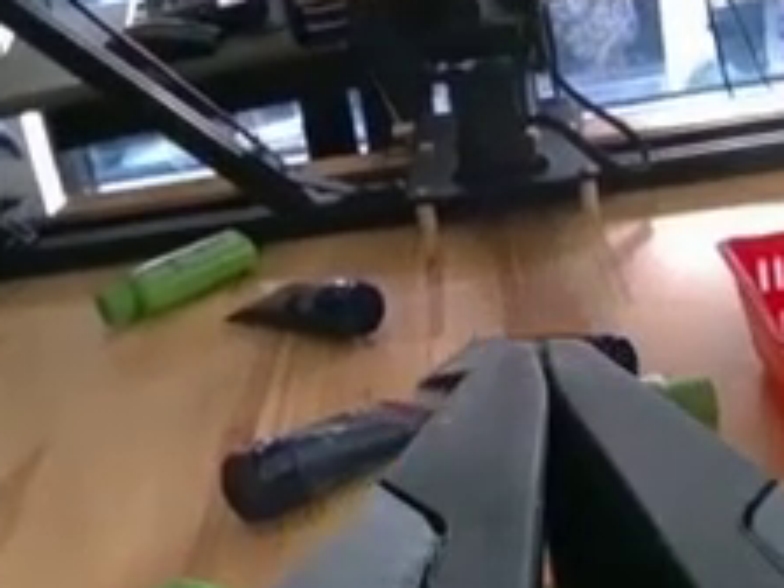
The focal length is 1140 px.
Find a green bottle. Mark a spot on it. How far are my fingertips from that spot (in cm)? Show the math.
Where the fingertips would meet: at (557, 382), depth ≈ 10.9 cm
Green bottle: at (194, 271), depth ≈ 67.2 cm
Ahead = object depth - fingertip depth = 67.2 - 10.9 = 56.3 cm
Right of the fingertips ≈ -15.9 cm
Down from the fingertips ≈ 3.1 cm
Straight-line distance = √(ahead² + right² + down²) = √(56.3² + (-15.9)² + 3.1²) = 58.6 cm
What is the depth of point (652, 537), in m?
0.07
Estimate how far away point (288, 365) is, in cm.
57.5
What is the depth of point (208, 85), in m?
1.07
